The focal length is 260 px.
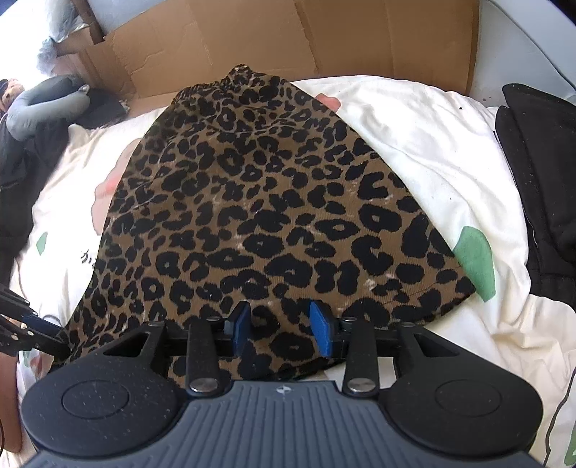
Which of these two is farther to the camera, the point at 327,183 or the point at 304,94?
the point at 304,94

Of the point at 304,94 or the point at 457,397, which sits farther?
the point at 304,94

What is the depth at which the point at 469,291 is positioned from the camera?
0.148m

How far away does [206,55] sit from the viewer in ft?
1.409

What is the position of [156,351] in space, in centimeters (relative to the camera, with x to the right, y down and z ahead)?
(-4.1, 3.5, 7.3)

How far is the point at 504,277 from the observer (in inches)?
5.64

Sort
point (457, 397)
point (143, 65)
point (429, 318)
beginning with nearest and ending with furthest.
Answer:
point (457, 397)
point (429, 318)
point (143, 65)

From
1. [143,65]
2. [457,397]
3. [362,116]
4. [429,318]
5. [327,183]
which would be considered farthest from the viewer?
[143,65]

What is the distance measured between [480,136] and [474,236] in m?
0.149

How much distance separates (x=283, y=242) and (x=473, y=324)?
0.159 m

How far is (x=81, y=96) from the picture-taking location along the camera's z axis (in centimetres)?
51.0

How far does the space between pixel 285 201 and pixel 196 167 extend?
124 mm

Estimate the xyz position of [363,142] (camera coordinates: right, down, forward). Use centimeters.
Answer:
(7.7, -9.8, 23.6)

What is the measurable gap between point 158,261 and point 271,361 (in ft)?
0.451

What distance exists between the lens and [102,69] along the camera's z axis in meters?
0.524

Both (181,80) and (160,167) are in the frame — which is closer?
(160,167)

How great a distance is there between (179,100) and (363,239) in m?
0.346

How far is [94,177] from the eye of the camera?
0.378 m

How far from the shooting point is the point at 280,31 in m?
0.332

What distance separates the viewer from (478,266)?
0.502ft

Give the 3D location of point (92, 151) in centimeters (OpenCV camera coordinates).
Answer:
(-41.7, -20.1, 44.1)

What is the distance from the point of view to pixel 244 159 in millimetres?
278

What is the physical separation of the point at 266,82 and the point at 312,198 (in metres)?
0.213
